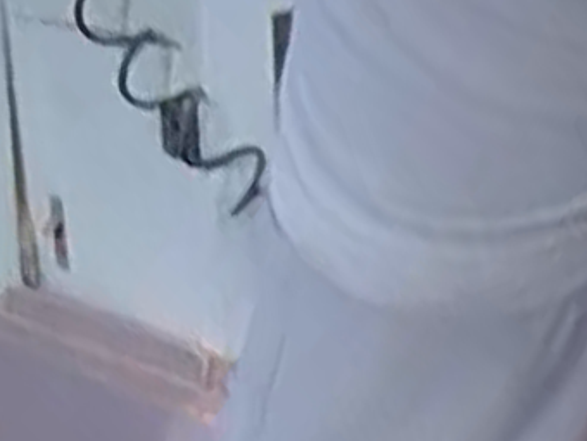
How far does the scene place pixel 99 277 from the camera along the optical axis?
1.524 meters

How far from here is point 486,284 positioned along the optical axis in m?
0.279

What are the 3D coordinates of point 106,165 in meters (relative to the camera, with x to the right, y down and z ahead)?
(-0.217, -0.064, 1.531)

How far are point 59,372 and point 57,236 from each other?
16.0 centimetres

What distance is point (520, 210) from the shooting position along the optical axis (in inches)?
10.66

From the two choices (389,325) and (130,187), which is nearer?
(389,325)

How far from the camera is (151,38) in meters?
1.265

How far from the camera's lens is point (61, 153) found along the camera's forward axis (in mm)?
1547

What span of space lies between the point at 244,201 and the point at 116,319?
356mm

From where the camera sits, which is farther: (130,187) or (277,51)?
(130,187)

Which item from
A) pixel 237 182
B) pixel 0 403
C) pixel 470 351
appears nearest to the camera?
pixel 470 351

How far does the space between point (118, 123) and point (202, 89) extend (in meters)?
0.326

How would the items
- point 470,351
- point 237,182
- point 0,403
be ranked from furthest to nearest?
point 0,403
point 237,182
point 470,351

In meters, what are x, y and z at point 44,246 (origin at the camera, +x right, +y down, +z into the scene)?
(-0.290, 0.030, 1.528)

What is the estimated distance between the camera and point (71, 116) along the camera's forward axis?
1540mm

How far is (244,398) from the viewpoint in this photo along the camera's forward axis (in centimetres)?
33.5

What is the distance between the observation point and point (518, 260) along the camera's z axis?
0.913 ft

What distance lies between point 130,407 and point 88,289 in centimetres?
14.4

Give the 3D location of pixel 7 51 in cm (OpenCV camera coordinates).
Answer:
(-34.1, -20.2, 157.5)

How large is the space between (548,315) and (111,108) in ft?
4.189

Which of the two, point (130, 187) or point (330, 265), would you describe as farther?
point (130, 187)

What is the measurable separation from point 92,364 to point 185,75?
41.8 centimetres

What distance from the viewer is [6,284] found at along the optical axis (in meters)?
1.508
